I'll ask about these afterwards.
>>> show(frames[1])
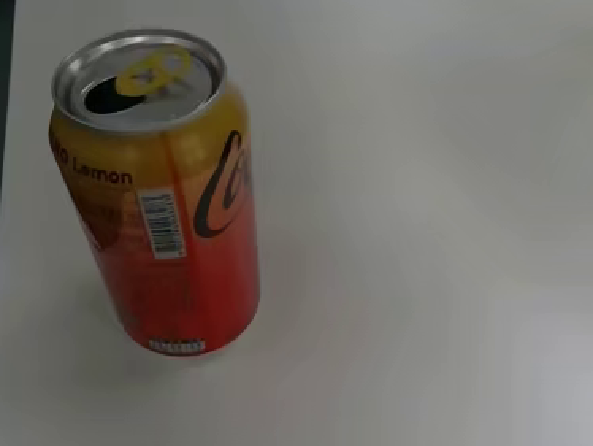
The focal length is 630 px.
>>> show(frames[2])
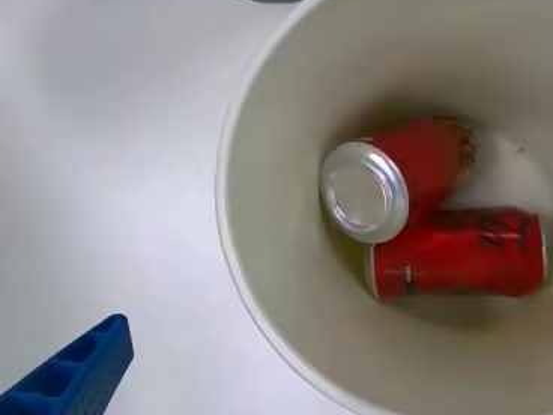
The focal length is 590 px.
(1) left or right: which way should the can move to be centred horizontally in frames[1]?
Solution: Right
